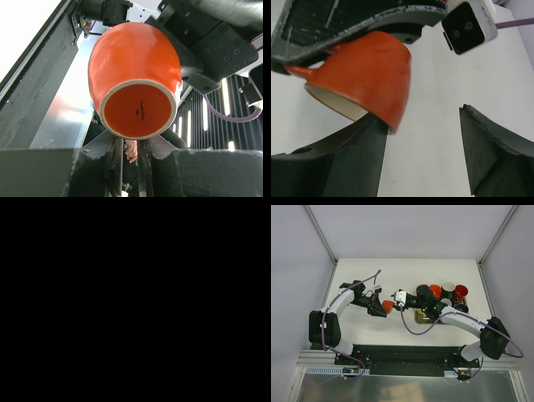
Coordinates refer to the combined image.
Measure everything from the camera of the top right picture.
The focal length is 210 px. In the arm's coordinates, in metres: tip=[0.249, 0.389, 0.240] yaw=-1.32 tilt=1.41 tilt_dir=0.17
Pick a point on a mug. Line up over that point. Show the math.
Mug: pixel (363, 81)
Where the gripper would land: (361, 160)
Error right in the picture ≈ -0.047 m
Error up in the picture ≈ 0.001 m
Picture right, in the arm's axes = (cos(yaw), sin(yaw)) = (cos(-1.32), sin(-1.32)) = (0.248, -0.969)
Picture up, in the arm's axes = (-sin(yaw), cos(yaw)) = (0.969, 0.248)
Move = error right * picture right + error up * picture up = -0.047 * (0.248, -0.969) + 0.001 * (0.969, 0.248) = (-0.011, 0.046) m
Target = tip + move = (0.249, 0.389) + (-0.011, 0.046) = (0.238, 0.435) m
Distance to move = sqrt((-0.011)^2 + 0.046^2) = 0.047 m
Lined up before the move (within 0.02 m)? 0.047 >= 0.02, so no
